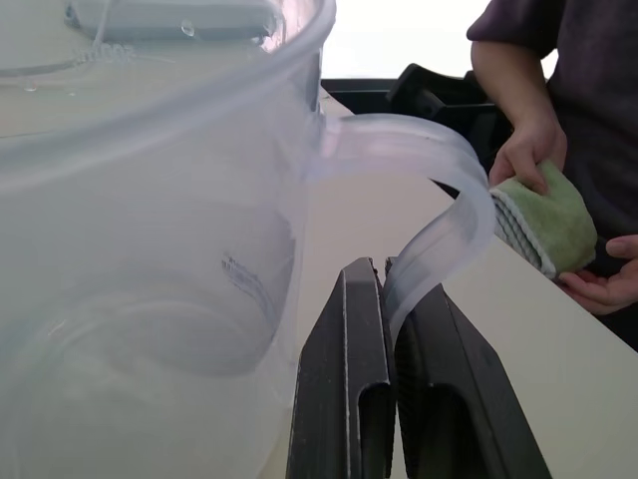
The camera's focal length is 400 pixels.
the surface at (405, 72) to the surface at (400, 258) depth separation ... 24.9 inches
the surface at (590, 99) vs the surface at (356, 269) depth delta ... 15.4 inches
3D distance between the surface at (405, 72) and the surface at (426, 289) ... 28.3 inches
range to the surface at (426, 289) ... 2.8 inches
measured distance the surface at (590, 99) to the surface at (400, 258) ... 20.8 inches
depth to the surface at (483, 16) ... 23.4 inches
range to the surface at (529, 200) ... 17.2 inches
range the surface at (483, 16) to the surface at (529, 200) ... 13.1 inches
